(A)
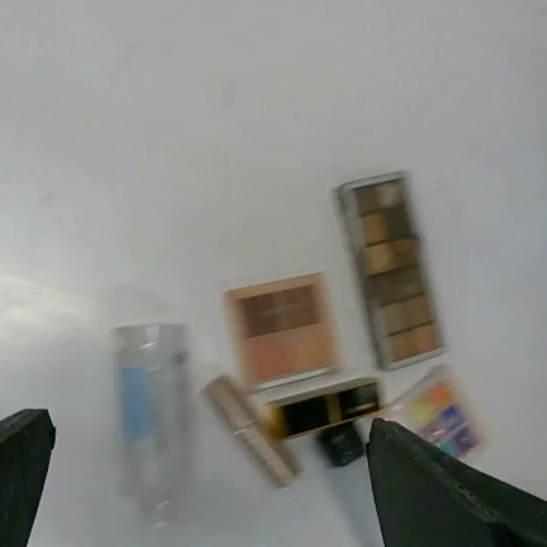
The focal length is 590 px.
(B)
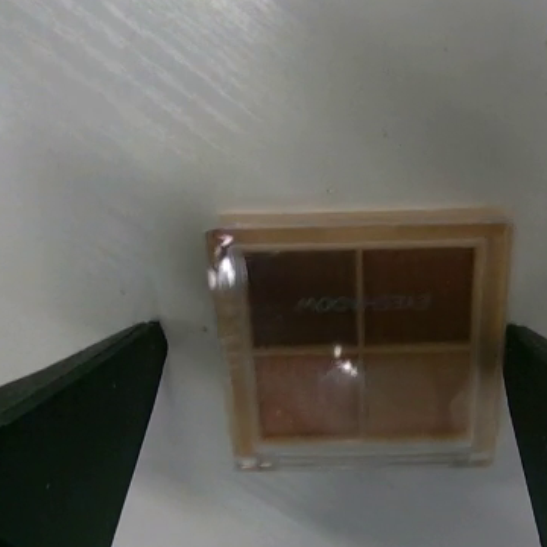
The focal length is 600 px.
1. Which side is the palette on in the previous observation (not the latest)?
right
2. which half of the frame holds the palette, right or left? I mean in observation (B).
right
